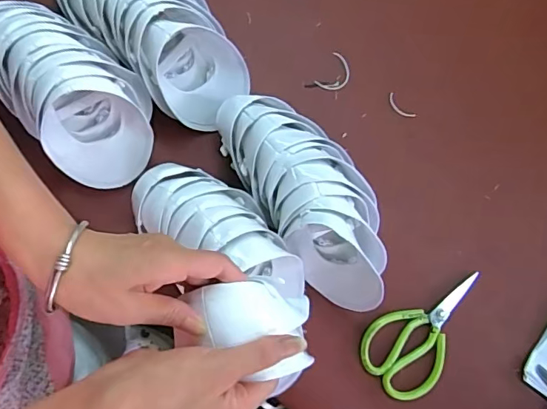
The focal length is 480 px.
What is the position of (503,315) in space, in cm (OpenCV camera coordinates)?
(30.2, 14.6, 62.3)

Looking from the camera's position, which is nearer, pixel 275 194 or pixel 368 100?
pixel 275 194

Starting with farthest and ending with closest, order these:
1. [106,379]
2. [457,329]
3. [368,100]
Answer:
[368,100], [457,329], [106,379]

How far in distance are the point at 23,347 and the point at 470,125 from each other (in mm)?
666

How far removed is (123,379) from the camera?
1.074ft

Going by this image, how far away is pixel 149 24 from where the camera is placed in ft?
1.900

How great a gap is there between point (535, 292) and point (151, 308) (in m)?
0.524

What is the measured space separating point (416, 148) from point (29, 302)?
1.867 feet

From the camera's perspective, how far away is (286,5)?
706 mm

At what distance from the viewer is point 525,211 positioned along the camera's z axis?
64.9 cm

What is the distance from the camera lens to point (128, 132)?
1.978 feet

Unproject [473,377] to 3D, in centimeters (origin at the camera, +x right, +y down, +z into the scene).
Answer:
(25.7, 22.3, 61.0)

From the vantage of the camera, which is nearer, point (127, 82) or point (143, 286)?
point (143, 286)

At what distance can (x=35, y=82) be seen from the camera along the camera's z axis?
21.29 inches

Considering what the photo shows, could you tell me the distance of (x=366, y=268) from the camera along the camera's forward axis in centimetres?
56.6

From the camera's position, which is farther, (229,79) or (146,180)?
(229,79)

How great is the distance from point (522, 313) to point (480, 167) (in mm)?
203

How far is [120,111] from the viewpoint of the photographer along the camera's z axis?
0.603 metres

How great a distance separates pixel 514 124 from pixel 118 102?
53.9 centimetres

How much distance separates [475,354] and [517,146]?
0.955 ft

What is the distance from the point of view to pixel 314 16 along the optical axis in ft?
2.294

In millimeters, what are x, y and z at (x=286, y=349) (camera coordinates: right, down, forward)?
(10, 112, 367)

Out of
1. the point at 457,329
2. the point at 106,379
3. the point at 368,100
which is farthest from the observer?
the point at 368,100
